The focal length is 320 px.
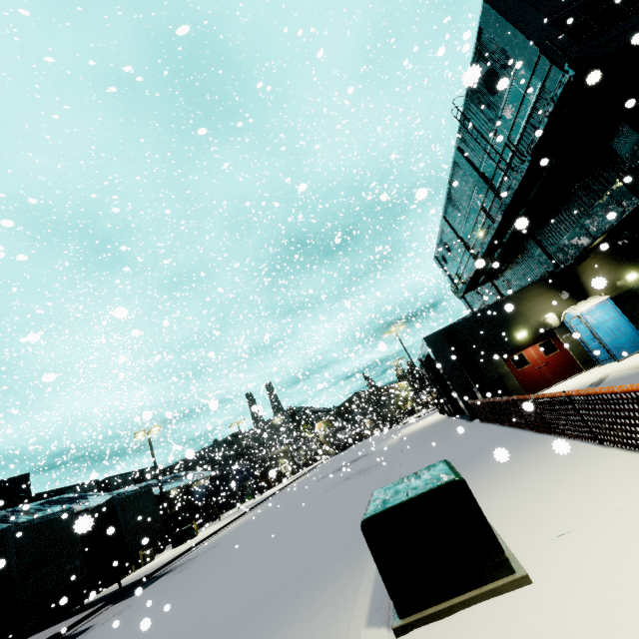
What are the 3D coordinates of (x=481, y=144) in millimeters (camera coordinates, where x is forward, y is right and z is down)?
(18391, 9339, -10086)

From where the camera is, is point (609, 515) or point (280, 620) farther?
point (280, 620)

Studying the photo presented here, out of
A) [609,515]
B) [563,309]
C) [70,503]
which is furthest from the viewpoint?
[70,503]

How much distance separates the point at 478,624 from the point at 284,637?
3541 millimetres

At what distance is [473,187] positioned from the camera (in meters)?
21.4

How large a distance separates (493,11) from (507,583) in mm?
18881

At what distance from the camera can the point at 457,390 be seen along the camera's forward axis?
55.6 feet

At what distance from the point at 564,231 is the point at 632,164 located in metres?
5.06

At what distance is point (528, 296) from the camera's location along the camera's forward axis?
17.5 meters

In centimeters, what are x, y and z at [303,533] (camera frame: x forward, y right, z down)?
(1119, -58, 750)

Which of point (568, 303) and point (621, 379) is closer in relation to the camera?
point (621, 379)

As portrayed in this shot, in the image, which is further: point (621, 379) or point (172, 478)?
point (172, 478)

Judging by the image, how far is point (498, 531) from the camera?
14.5 ft

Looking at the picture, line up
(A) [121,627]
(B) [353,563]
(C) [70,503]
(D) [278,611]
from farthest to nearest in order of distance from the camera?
(C) [70,503] > (A) [121,627] > (B) [353,563] > (D) [278,611]

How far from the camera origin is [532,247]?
1836cm

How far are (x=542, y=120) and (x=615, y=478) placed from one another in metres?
10.3

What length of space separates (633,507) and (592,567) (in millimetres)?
1128

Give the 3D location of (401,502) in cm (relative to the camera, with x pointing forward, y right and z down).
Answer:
(367, 95, 211)

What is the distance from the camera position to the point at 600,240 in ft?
41.6

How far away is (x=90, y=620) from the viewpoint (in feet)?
46.2

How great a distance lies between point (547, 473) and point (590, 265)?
46.8 feet

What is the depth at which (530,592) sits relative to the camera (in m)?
3.04

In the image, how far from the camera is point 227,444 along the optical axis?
179 ft
